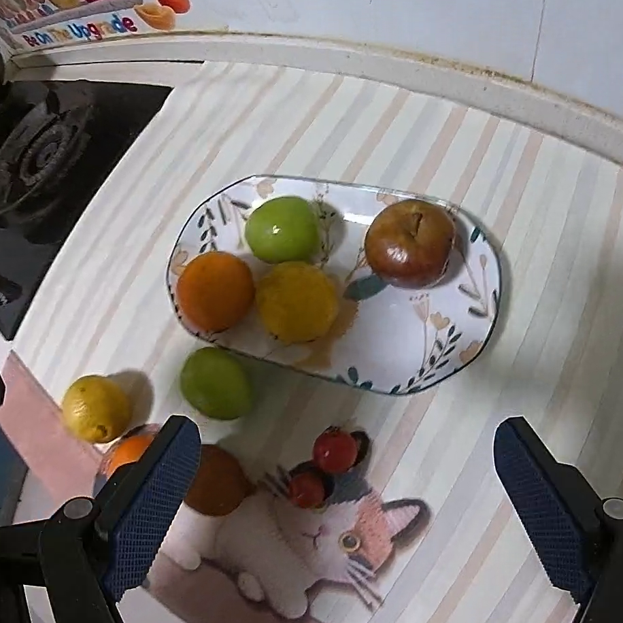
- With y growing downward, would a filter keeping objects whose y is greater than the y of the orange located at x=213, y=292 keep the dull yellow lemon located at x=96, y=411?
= yes
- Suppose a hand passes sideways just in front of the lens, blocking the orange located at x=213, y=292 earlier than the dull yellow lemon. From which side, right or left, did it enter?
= right
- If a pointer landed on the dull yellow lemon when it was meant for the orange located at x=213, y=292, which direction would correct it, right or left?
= right
